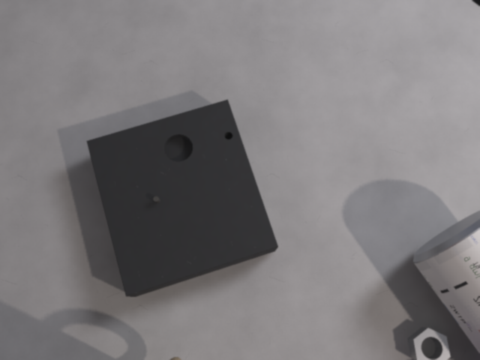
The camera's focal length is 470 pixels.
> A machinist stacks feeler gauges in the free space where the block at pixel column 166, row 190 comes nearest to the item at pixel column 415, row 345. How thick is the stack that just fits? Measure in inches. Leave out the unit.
4.9
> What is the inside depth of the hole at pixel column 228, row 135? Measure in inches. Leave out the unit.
0.3
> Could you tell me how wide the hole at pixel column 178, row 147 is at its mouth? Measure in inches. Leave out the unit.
0.9
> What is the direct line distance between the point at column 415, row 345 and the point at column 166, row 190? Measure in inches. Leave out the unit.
8.9
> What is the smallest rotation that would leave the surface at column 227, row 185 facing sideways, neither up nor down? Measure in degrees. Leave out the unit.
90
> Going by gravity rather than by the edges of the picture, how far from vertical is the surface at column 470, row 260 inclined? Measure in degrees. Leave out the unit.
62
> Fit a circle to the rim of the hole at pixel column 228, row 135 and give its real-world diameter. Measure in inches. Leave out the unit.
0.3
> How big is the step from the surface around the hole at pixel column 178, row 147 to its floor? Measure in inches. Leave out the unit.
0.3
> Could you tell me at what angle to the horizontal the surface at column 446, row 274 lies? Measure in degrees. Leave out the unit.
60
